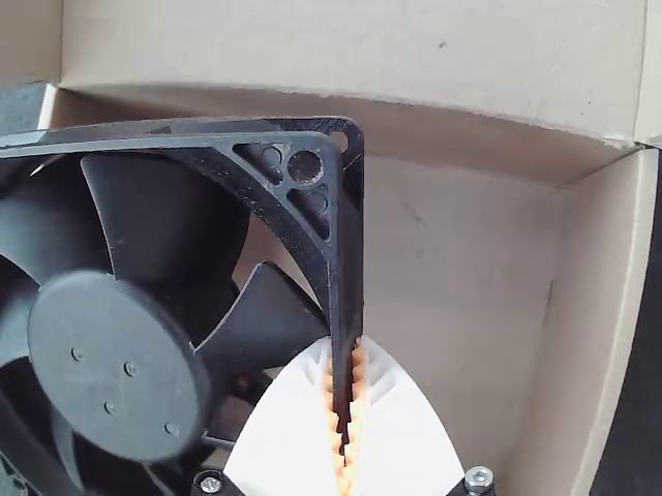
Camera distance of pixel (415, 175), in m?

Looks like 0.21 meters.

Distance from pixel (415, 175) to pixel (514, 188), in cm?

Estimated: 4 centimeters.

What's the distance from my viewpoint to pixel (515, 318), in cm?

Close to 21 centimeters.

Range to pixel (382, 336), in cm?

Looks like 22 centimeters.

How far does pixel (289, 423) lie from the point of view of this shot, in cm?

The camera is 11 centimeters from pixel (289, 423).

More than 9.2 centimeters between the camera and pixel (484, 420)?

Yes.

